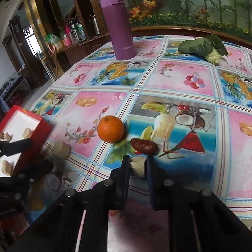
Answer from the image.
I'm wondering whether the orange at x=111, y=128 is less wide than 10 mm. No
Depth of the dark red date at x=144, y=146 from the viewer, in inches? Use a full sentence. From where the picture was taken, the dark red date at x=144, y=146 is about 5.2 in away.
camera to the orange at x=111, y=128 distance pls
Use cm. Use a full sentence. The range from the camera to the orange at x=111, y=128 is 13.7 cm.
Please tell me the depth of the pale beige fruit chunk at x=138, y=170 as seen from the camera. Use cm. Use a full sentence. In camera coordinates, the pale beige fruit chunk at x=138, y=170 has a depth of 10.9 cm.
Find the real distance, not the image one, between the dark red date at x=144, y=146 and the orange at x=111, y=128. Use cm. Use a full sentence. The real-world distance between the dark red date at x=144, y=146 and the orange at x=111, y=128 is approximately 4.2 cm.
